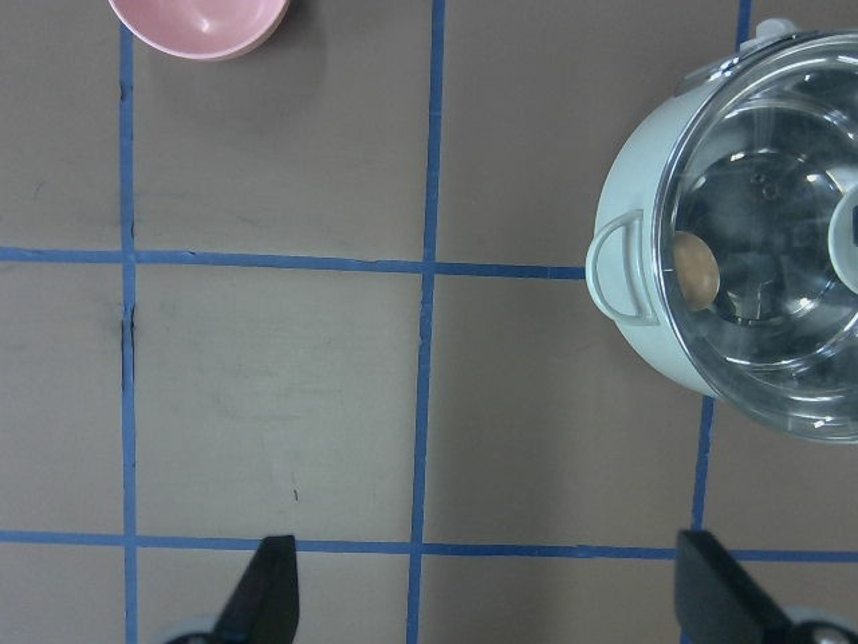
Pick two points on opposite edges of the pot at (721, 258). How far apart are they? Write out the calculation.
Physical size: about 21.1 cm
Edge pixels: (721, 61), (721, 397)
Size in the image = 397 - 61 = 336 px
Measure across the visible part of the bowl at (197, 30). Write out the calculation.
Physical size: about 9.8 cm
Edge pixels: (130, 30), (274, 30)
Size in the image = 274 - 130 = 144 px
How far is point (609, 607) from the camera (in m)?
0.54
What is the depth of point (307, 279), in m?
0.50
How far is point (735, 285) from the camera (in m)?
0.47
